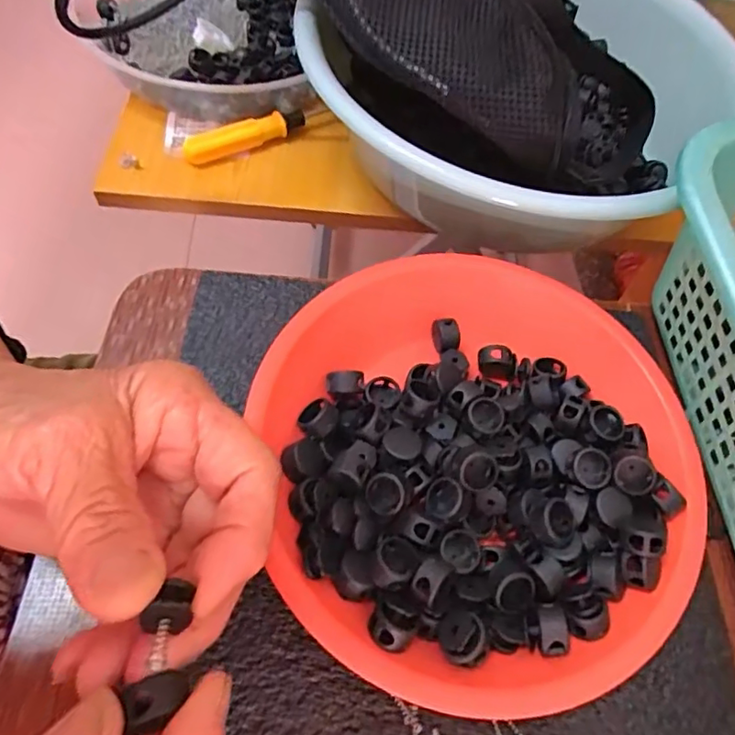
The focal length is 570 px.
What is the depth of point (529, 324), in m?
0.234
